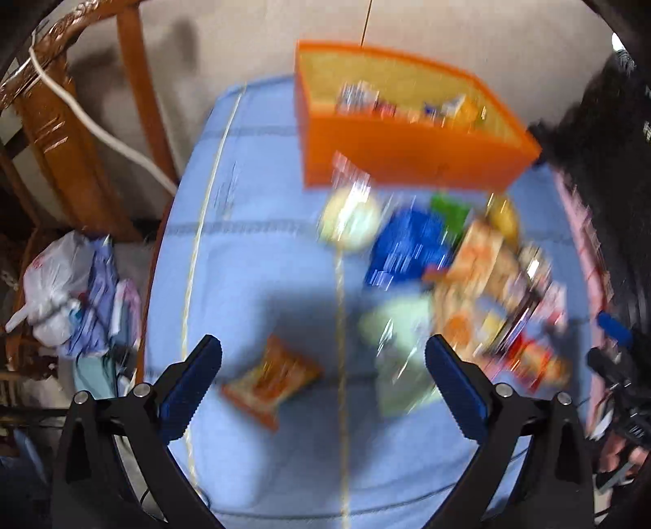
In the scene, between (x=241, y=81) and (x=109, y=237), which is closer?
(x=241, y=81)

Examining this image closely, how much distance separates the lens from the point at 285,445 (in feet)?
0.646

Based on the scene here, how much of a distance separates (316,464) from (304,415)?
0.057 m

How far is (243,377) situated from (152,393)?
162mm

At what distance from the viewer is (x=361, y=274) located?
0.263 meters

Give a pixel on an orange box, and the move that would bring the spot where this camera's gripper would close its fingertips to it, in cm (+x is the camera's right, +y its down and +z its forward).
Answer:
(411, 157), offset (9.8, -15.8, 11.6)

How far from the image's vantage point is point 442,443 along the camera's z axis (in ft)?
0.673

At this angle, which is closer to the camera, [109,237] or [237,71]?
[237,71]

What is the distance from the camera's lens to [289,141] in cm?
31.8

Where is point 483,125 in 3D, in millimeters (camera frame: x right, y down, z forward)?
(292, -261, 333)

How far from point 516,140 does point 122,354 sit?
75.1cm

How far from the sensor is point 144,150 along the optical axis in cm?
47.1

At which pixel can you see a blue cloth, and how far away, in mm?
(261,252), 260 mm

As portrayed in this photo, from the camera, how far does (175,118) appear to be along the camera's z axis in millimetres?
406

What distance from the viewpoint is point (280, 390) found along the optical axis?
19.8cm

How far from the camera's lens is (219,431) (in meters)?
0.194

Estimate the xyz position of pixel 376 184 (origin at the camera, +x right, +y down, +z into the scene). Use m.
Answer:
(0.067, -0.105, 0.294)

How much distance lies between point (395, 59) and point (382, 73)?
0.119 feet

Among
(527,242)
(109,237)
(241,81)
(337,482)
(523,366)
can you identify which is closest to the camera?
(337,482)

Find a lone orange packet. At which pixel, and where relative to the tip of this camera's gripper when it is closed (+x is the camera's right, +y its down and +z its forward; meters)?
(271, 381), offset (-0.046, 0.065, 0.072)

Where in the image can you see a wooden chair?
(61, 114)
